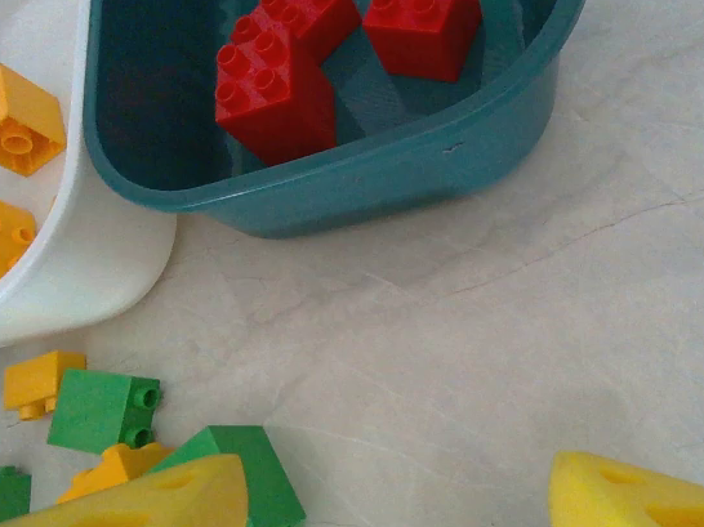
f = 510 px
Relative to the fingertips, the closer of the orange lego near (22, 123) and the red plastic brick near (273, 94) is the red plastic brick.
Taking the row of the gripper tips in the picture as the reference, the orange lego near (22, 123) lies above it.
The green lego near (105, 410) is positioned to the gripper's left.
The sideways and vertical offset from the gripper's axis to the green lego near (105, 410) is 11.4 centimetres to the left and 5.9 centimetres down.
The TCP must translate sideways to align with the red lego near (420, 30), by 1.0 centimetres to the right.
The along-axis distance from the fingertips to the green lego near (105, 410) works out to 9.0 centimetres.
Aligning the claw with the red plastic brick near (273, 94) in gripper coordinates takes 4.2 centimetres to the left and 5.5 centimetres up.
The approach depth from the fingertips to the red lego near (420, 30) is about 13.1 centimetres.
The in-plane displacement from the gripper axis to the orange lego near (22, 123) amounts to 18.1 centimetres to the left and 3.7 centimetres up.
